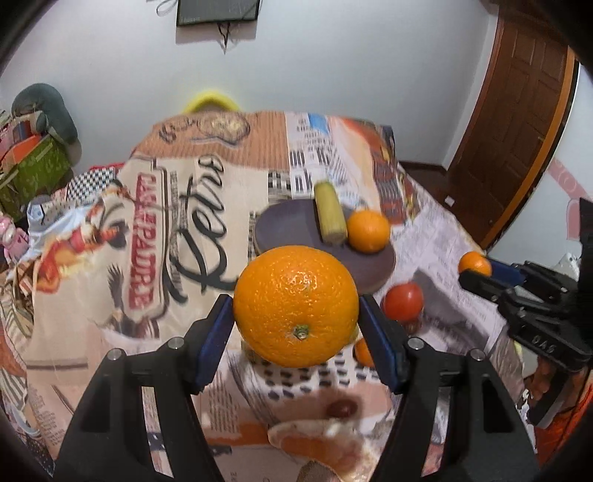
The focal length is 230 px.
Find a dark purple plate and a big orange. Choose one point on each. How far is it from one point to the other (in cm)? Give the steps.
Dark purple plate: at (289, 223), depth ≈ 32.6 cm
Big orange: at (295, 303), depth ≈ 9.8 cm
Gap across the image ≈ 5.2 cm
Depth gap = 32.6 − 9.8 = 22.8 cm
Total distance = √(gap across the image² + depth gap²) = √(5.2² + 22.8²) = 23.4 cm
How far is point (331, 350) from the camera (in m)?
0.101
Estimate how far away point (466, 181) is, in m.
1.651
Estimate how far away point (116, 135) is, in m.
0.909
